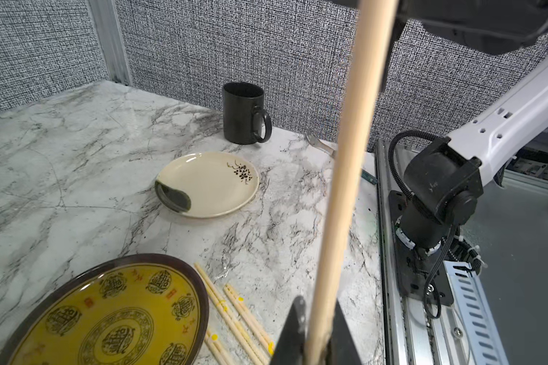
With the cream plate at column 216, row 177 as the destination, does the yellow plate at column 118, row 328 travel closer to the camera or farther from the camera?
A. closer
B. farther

B.

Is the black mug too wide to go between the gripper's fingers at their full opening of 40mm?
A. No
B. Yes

B.

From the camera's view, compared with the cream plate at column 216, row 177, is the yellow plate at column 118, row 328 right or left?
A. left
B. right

A.

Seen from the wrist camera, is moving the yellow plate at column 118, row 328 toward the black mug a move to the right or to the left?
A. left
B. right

B.

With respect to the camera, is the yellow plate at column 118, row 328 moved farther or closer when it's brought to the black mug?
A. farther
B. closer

A.

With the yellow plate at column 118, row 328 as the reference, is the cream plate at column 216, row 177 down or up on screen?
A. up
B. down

A.

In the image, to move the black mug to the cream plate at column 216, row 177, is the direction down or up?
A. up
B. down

B.

